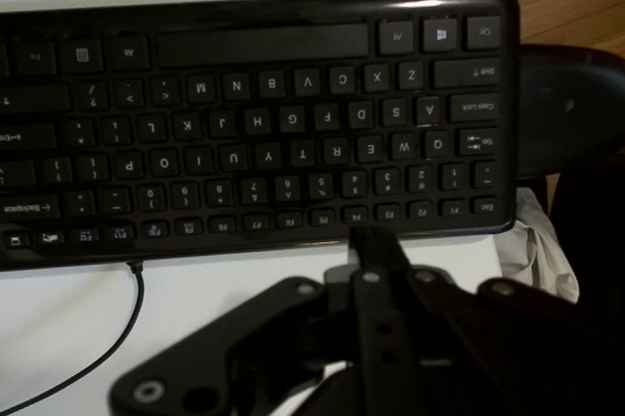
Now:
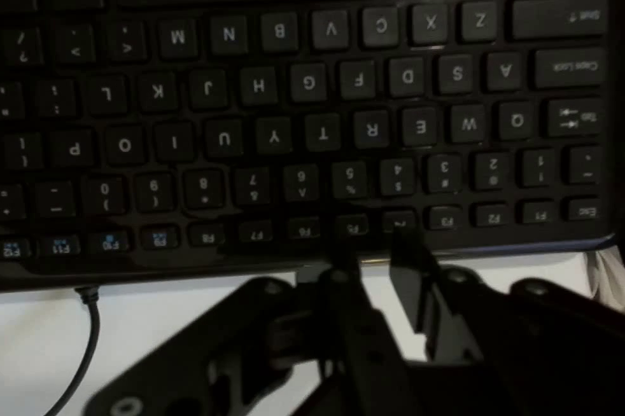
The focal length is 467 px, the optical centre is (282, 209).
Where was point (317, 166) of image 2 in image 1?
[298, 177]
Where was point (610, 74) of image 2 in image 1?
[503, 112]
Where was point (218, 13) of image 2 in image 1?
[229, 71]
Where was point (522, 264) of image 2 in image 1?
[446, 243]
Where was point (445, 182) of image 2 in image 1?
[387, 187]
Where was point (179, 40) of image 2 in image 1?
[201, 90]
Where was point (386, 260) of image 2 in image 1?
[344, 242]
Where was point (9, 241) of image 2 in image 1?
[84, 230]
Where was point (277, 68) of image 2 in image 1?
[270, 109]
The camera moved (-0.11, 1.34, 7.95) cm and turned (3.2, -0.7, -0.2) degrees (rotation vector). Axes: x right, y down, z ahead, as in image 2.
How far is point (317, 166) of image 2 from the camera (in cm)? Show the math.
Match in image 1: (298, 177)
Lens distortion: small
With the camera's turn undone = (298, 177) rotated by (-3.2, 0.7, 0.2) degrees = (304, 203)
Shift in y = 203 - 166 = 37 px
Pixels from centre = 203 - 209 = -6 px
Depth = (focal length × move down - pixels from centre × move ahead) / shift = (467 × 1.34 - (-6) × 7.95) / 37 = (625.78 - (-47.7)) / 37 = 673.48 / 37 = 18.2 cm
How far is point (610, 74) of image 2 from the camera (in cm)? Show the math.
Match in image 1: (503, 112)
Lens distortion: small
With the camera's turn undone = (503, 112) rotated by (-3.2, 0.7, 0.2) degrees = (508, 139)
Shift in x = 508 - 610 = -102 px
Pixels from centre = 508 - 282 = 226 px
Depth = (focal length × move right - pixels from centre × move ahead) / shift = (467 × (-0.11) - 226 × 7.95) / (-102) = (-51.37 - 1796.7) / (-102) = -1848.07 / (-102) = 18.1 cm
